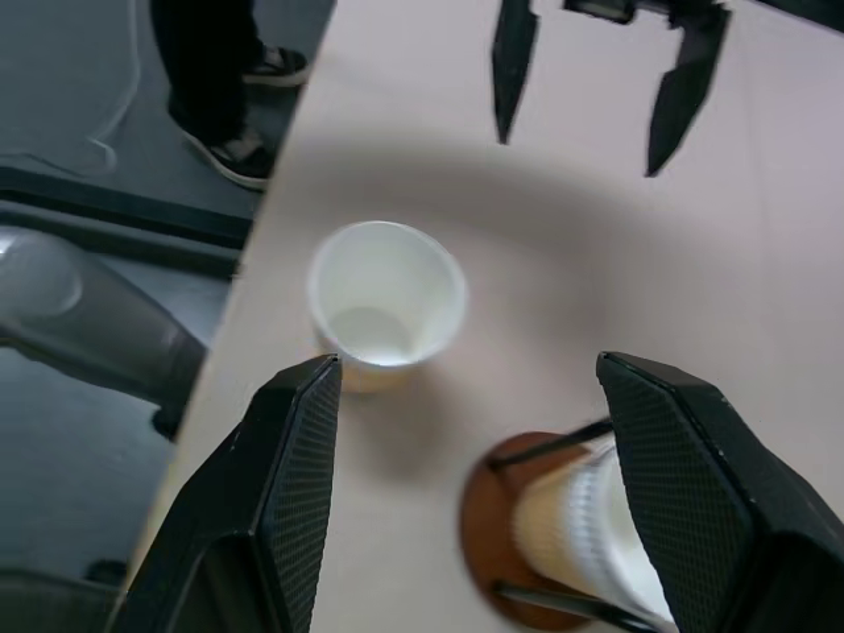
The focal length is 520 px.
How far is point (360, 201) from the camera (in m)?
0.35
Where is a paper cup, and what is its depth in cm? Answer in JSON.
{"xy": [385, 286], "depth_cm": 29.4}
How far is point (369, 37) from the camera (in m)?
0.42
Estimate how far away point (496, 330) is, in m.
0.34
